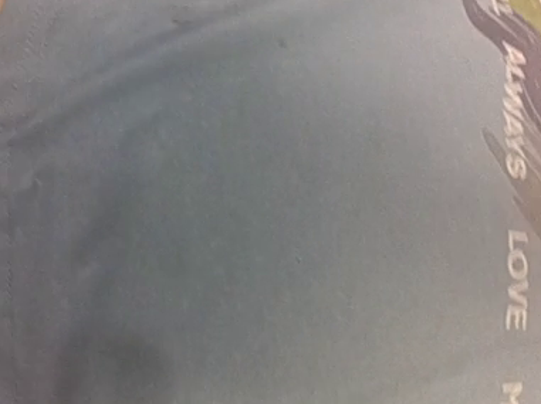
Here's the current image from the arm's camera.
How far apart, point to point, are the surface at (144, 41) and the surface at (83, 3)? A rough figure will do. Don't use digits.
three centimetres
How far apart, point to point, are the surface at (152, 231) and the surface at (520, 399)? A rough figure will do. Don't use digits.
eighteen centimetres
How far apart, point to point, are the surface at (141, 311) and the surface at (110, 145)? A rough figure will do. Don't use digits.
six centimetres
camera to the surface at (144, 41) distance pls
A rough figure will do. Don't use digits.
eighteen centimetres
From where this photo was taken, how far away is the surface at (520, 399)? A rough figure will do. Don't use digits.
twenty centimetres
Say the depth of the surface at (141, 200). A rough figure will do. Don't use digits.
seventeen centimetres
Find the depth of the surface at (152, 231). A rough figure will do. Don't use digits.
seventeen centimetres
